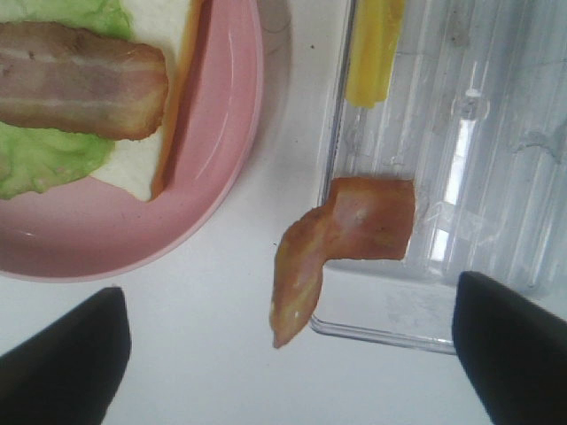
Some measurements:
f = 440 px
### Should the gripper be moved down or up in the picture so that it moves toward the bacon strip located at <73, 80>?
up

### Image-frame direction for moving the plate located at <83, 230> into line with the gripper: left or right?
right

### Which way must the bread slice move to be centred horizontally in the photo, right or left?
right

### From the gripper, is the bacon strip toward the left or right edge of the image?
left

